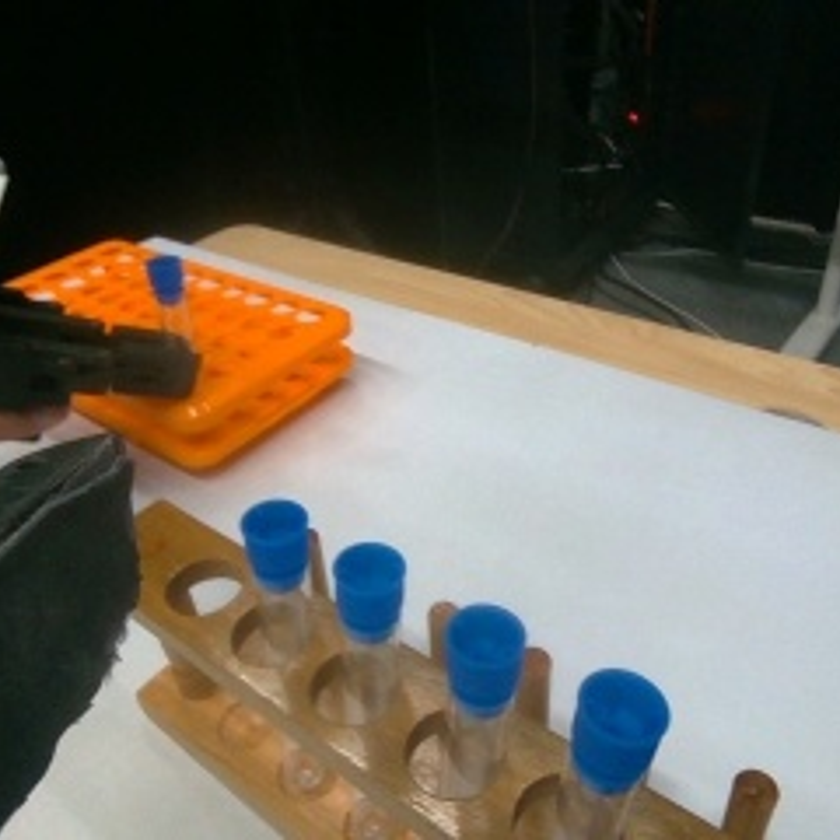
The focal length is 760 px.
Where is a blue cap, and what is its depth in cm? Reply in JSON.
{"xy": [621, 726], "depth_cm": 13.9}
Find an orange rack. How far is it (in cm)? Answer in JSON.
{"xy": [271, 334], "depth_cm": 42.8}
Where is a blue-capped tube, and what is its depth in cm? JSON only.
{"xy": [484, 631], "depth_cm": 15.5}
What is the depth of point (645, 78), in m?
1.955
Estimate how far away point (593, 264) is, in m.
1.905
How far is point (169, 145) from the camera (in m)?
1.385
